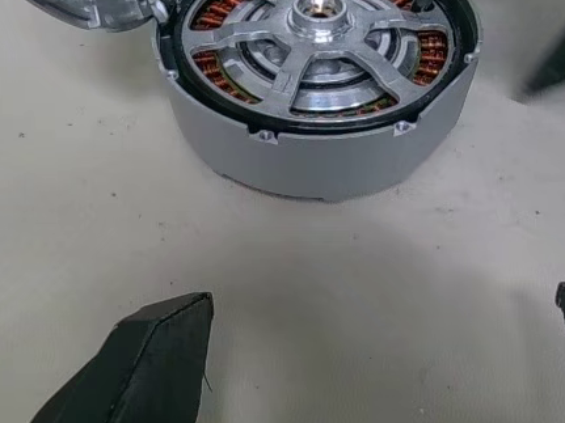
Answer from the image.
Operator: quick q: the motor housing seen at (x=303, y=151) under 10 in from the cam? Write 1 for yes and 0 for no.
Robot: 1
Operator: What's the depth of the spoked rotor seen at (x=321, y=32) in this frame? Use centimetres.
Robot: 13.7
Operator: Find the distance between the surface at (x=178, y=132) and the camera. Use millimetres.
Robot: 156
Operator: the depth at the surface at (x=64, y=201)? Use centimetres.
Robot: 14.2
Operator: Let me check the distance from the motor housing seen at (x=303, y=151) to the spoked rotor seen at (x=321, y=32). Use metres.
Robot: 0.036
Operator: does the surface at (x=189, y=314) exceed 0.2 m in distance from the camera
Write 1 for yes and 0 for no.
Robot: 0
